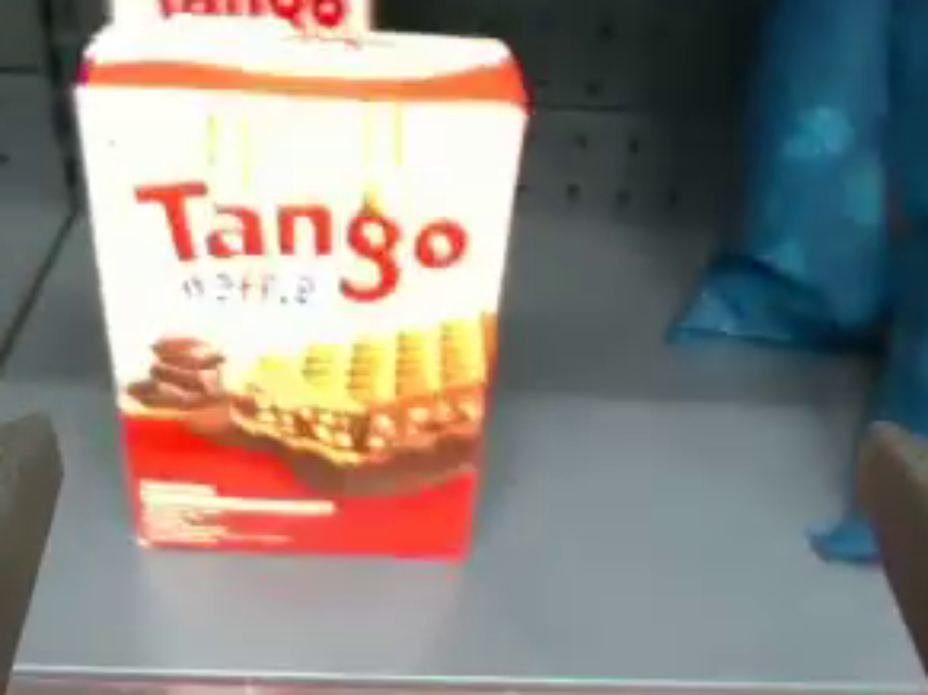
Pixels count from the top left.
Give me the range from the camera to the waffle box at (x=301, y=160). (in centimetres) A rough figure will do. Answer in a sentence.
Answer:
The depth of the waffle box at (x=301, y=160) is 25 centimetres.
How wide is the waffle box at (x=301, y=160) where the fingers would close on it? (in centimetres) A rough figure will do. Answer in a sentence.
Answer:
The real width of the waffle box at (x=301, y=160) is roughly 11 centimetres.
How long is the waffle box at (x=301, y=160) from one end to the other? (in centimetres) A rough figure will do. Answer in a sentence.
Answer:
Measured end to end, the waffle box at (x=301, y=160) is approximately 15 centimetres.
